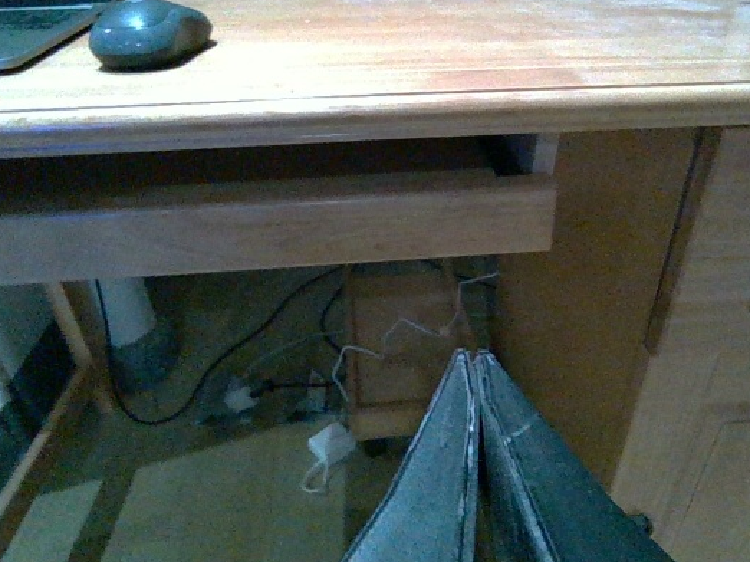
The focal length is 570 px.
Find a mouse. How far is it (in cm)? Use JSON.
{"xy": [141, 32], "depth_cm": 36.4}
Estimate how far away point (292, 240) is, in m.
0.358
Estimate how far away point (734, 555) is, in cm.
66.7
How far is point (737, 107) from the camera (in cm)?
34.5
